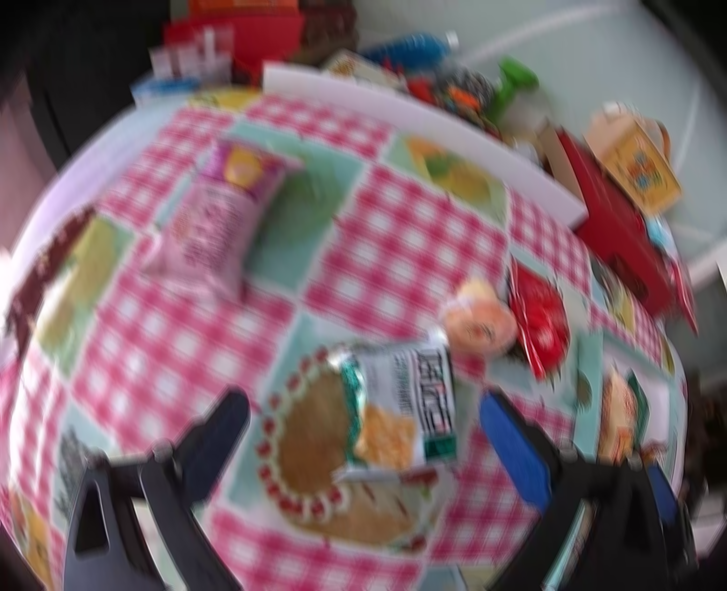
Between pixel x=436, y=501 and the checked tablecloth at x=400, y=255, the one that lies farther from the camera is the checked tablecloth at x=400, y=255.
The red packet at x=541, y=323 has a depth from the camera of 139 millimetres.
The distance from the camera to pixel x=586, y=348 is 186 millimetres.
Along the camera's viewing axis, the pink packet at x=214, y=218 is 124 millimetres out.
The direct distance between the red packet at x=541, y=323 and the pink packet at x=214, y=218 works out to 190 millimetres.
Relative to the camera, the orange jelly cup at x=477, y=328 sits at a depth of 146 millimetres.
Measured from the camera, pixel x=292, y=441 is 129 millimetres away.
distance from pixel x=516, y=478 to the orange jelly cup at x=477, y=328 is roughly 89 millimetres
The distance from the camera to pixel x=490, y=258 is 196 millimetres.
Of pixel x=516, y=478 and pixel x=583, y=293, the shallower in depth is pixel x=516, y=478.
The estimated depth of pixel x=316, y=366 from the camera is 146 millimetres.
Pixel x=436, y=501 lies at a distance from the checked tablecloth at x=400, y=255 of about 156 millimetres.
